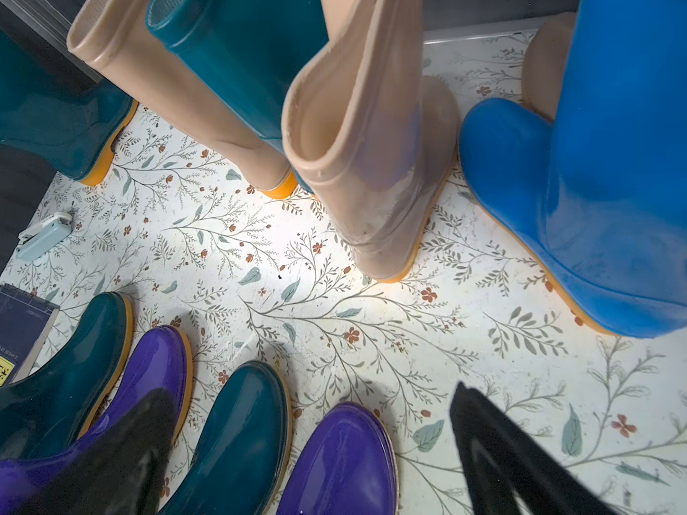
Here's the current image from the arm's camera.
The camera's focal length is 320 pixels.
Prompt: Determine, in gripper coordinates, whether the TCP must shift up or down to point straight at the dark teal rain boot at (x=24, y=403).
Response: down

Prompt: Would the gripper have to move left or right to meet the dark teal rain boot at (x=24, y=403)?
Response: left

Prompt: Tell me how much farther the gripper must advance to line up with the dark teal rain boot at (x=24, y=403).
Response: about 16.7 cm

